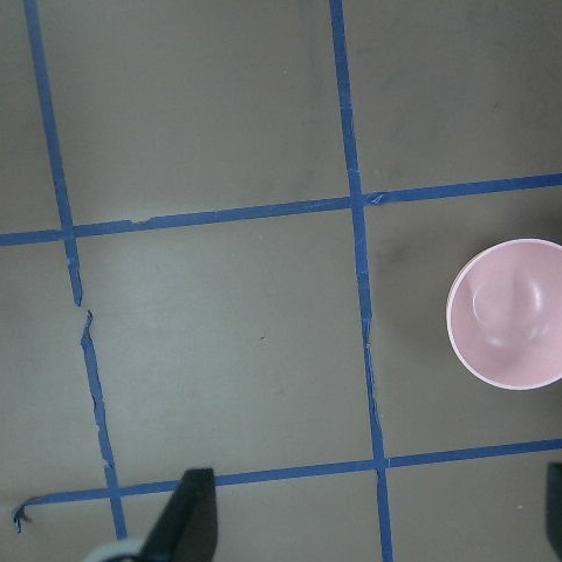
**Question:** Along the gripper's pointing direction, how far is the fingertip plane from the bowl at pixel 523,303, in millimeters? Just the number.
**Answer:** 316

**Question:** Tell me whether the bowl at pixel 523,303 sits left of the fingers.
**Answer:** nope

